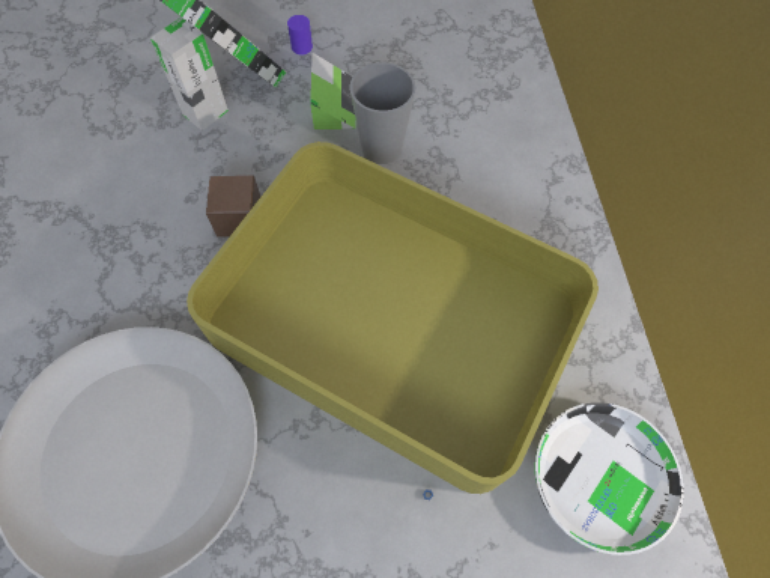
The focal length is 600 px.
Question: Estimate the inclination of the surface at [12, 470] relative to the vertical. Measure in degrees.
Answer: 49

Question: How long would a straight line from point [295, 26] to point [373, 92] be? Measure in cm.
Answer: 19.1

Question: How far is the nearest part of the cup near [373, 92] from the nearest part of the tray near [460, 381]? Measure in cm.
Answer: 4.3

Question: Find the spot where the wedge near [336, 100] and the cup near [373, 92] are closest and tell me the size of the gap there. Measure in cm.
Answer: 2.1

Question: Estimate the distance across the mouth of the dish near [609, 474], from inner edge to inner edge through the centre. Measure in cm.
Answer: 14.5

